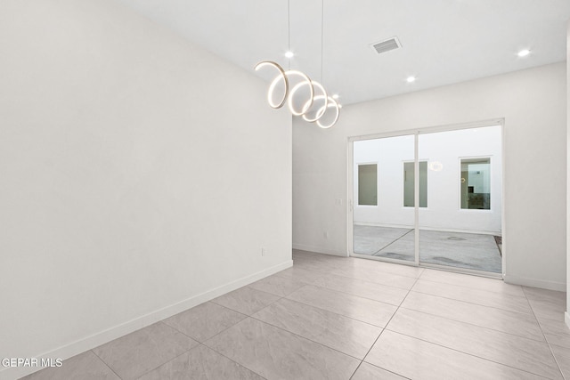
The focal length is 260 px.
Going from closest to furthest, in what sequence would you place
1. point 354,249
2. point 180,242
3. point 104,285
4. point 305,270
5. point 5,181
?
point 5,181 → point 104,285 → point 180,242 → point 305,270 → point 354,249

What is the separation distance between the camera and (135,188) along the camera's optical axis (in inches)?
101

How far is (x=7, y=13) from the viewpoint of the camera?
1871mm

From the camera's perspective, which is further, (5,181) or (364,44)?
(364,44)

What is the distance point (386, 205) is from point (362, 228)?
0.82 metres

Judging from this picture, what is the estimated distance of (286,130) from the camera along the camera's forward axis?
15.3 feet

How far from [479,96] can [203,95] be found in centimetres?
418

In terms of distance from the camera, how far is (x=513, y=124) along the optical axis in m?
3.86

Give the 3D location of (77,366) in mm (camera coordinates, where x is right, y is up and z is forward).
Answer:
(-1597, -1360, 2010)

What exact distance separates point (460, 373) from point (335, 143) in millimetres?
4318

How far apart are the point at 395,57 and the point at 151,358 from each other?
4295 mm

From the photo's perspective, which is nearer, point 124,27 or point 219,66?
point 124,27

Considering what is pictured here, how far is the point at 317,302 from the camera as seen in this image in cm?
319

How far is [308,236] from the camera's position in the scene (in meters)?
5.96

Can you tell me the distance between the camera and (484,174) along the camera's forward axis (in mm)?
4543

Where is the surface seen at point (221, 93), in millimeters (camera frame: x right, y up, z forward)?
(-847, 1280, 3467)

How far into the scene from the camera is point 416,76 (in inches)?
160

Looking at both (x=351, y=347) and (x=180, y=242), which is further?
(x=180, y=242)

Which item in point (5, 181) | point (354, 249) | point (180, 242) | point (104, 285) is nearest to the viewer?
point (5, 181)

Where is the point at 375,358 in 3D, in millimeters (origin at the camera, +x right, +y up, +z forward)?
(730, -1359, 2104)

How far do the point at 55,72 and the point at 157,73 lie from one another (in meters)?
0.88

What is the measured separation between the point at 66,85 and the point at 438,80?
190 inches

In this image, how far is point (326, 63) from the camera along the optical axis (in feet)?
12.2
